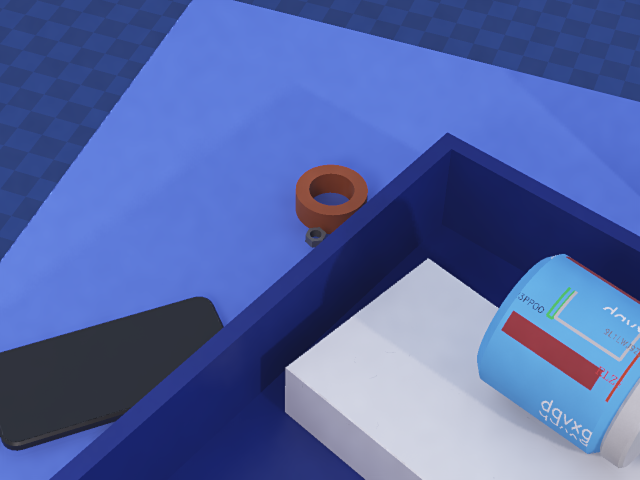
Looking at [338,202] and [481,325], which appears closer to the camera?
[481,325]

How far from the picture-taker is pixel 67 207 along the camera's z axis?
0.957 metres

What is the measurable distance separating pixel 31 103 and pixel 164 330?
140.6 centimetres

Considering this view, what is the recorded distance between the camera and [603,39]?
2.353m

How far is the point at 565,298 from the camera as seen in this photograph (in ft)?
2.384

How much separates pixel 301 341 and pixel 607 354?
0.722 ft

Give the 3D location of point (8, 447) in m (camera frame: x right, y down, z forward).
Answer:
(-0.188, 0.125, 0.812)

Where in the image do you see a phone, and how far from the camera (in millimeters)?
(96, 371), 847 millimeters

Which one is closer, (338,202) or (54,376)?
(54,376)

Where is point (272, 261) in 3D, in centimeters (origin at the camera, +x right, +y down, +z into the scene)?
(-3.3, 1.5, 92.6)

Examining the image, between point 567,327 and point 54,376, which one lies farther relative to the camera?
point 54,376

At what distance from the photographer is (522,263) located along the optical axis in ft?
3.012

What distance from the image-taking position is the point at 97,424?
32.47 inches

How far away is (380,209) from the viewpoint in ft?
2.815

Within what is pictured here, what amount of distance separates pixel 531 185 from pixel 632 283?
0.090 meters

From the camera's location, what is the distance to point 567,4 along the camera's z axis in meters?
2.420

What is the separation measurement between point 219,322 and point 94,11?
1.595 meters

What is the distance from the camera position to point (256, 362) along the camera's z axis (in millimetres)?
819
